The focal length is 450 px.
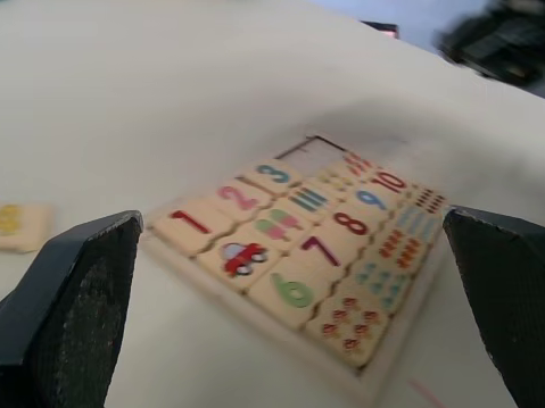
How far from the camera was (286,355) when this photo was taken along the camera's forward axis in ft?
0.587

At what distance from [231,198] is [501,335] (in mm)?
175

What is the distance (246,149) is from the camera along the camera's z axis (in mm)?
304

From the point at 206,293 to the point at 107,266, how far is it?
0.113m

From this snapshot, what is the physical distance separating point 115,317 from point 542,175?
0.438 meters

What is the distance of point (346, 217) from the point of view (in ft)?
0.860

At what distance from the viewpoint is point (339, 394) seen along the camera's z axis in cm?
17.2

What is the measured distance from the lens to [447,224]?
0.346ft

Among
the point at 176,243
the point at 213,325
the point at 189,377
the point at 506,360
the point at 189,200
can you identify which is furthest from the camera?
the point at 189,200

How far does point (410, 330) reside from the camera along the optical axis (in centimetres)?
20.9

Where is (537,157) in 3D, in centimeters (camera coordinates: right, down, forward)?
(26.7, -4.7, 45.9)

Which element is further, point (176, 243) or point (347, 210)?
point (347, 210)

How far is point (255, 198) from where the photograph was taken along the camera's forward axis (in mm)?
251

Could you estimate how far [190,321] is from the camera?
7.03 inches

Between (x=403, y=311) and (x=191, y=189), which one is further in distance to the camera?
(x=191, y=189)

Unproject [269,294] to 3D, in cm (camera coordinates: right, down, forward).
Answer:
(-0.2, 3.9, 19.6)

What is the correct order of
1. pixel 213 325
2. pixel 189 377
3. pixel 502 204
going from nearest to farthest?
pixel 189 377
pixel 213 325
pixel 502 204

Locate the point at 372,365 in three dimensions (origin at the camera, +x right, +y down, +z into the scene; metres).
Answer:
(0.040, 0.065, 0.186)

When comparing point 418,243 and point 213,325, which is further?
point 418,243

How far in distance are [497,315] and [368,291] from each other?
135mm

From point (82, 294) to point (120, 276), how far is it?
2.0cm

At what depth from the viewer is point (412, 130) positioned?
429mm
